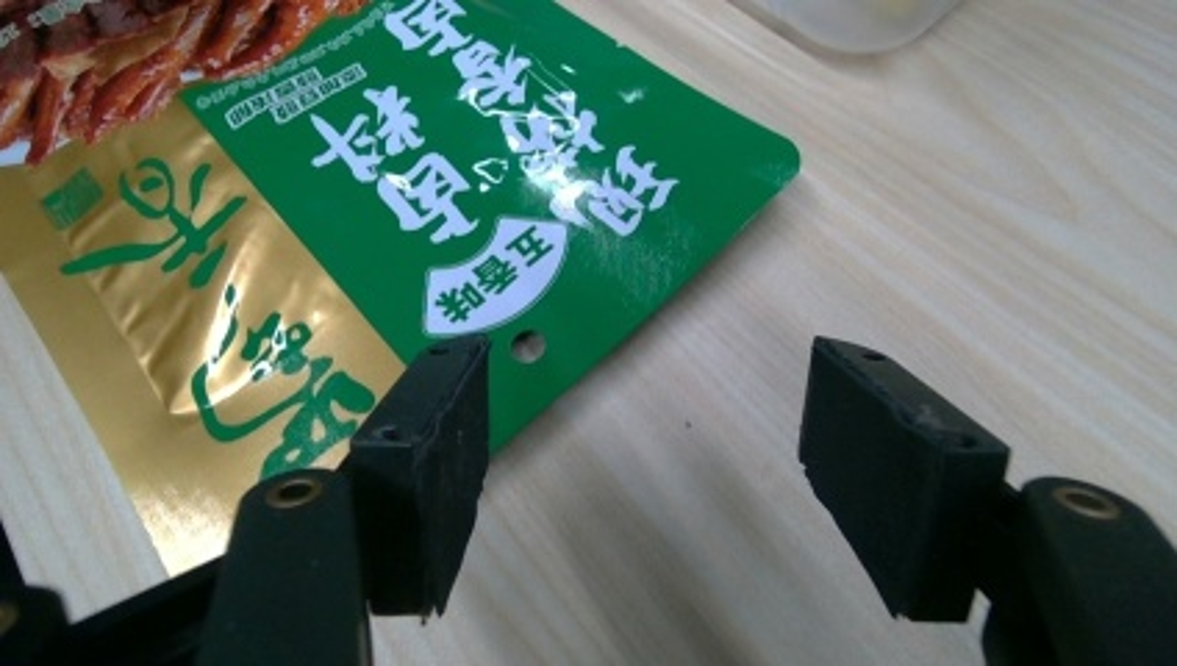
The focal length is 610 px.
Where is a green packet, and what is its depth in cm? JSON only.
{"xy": [464, 176], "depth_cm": 14.8}
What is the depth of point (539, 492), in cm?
12.7
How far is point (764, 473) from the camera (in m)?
0.127
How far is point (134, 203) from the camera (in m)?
0.148
